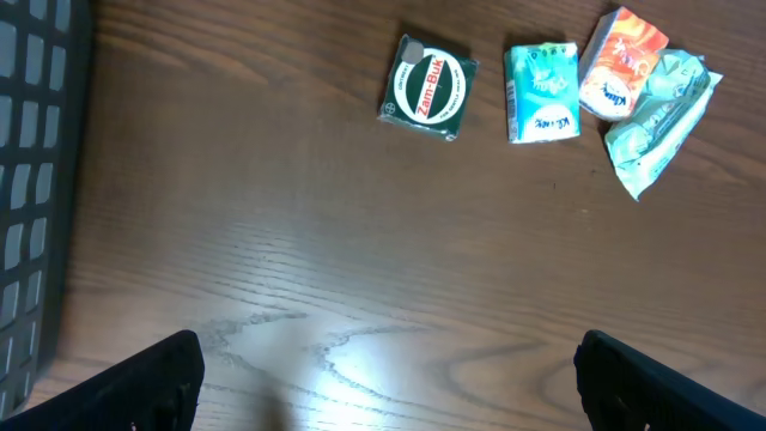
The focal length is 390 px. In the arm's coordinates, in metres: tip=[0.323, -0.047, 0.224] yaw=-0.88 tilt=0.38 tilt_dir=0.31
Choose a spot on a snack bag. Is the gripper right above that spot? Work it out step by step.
Snack bag: pixel (620, 58)
Where the gripper would land: (343, 227)
Error right in the image ≈ 0.217 m
Error up in the image ≈ 0.137 m
Image right, in the arm's axes = (cos(yaw), sin(yaw)) = (cos(-0.88), sin(-0.88)) = (0.637, -0.771)
Image up, in the arm's axes = (-sin(yaw), cos(yaw)) = (0.771, 0.637)
Move = error right · image right + error up · image up = 0.217 · (0.637, -0.771) + 0.137 · (0.771, 0.637) = (0.244, -0.080) m
Goal = tip + move = (0.323, -0.047) + (0.244, -0.080) = (0.567, -0.127) m
Length of the move = √(0.244² + (-0.080)²) = 0.257 m
Lined up (within 0.02 m)? 0.257 ≥ 0.02, so no
